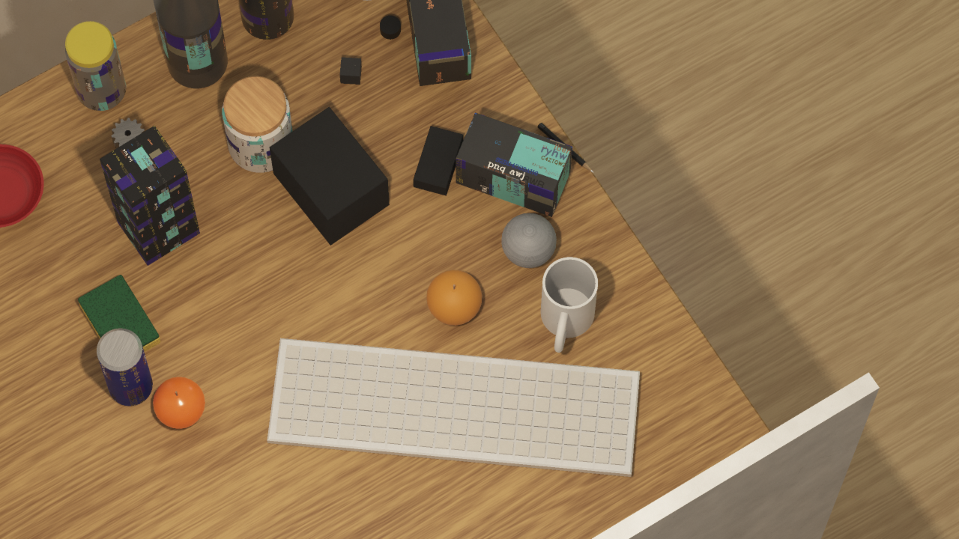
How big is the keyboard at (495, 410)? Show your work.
True size ~ 43.2 cm
Edges: (273, 390), (634, 424)
Size in pixels = sqrt((634 - 273)**2 + (424 - 390)**2) = 363 px
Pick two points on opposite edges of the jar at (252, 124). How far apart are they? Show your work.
True size ~ 8.0 cm
Edges: (224, 129), (290, 118)
Size in pixels = sqrt((290 - 224)**2 + (129 - 118)**2) = 67 px
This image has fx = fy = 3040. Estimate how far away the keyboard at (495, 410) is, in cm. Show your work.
Distance = focal length * true size / size in pixels = 3040 * 43.2 / 363 = 361.8 cm
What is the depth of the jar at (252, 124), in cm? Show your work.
Distance = focal length * true size / size in pixels = 3040 * 8.0 / 67 = 363.0 cm
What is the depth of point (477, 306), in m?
3.644
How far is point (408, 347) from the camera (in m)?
3.667
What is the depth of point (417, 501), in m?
3.597
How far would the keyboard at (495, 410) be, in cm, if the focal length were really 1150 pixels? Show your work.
Distance = focal length * true size / size in pixels = 1150 * 43.2 / 363 = 136.9 cm
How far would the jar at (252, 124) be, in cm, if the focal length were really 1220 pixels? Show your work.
Distance = focal length * true size / size in pixels = 1220 * 8.0 / 67 = 145.7 cm
